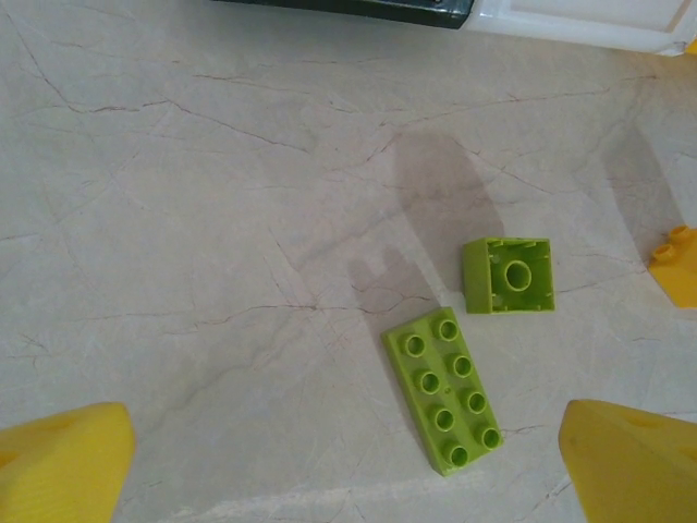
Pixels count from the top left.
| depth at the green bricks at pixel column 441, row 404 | 18 centimetres |
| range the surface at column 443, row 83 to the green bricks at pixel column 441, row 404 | 15 centimetres |
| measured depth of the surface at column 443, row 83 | 21 centimetres |
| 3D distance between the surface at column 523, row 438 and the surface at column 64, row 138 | 23 centimetres |
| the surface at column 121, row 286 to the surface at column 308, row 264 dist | 7 centimetres |
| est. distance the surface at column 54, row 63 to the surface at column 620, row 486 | 22 centimetres |
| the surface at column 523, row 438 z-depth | 19 centimetres |
